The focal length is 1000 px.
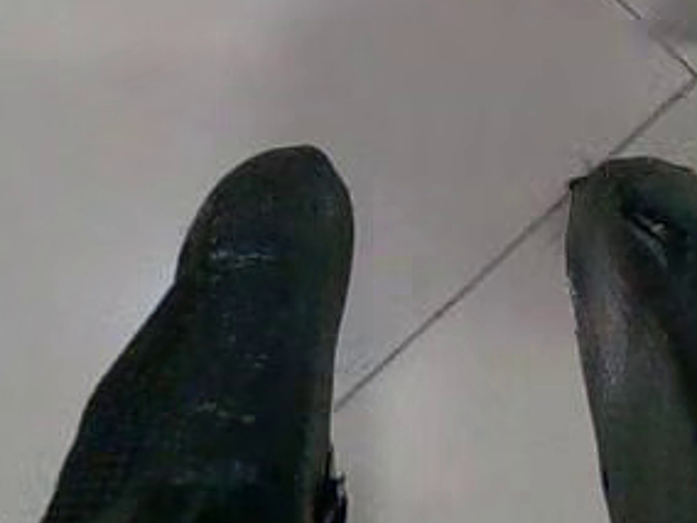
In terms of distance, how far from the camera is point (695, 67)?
0.726m

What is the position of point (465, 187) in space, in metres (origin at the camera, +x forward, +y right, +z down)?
(0.703, 0.082, -0.052)

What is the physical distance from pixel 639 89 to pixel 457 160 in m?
0.147

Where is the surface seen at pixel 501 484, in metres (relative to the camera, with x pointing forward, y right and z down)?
(0.666, 0.100, 0.142)

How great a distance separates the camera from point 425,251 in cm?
69.3

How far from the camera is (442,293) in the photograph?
0.689 meters

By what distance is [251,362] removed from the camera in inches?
2.72

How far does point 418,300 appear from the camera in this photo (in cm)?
68.7

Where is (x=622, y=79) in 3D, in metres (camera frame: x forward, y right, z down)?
(0.723, 0.202, -0.133)

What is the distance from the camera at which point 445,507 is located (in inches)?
26.05

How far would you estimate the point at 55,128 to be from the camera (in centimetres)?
69.6

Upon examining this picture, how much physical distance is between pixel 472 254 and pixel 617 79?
0.172 metres

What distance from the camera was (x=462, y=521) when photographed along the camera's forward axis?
0.661 metres

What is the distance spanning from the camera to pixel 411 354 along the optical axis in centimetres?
68.0
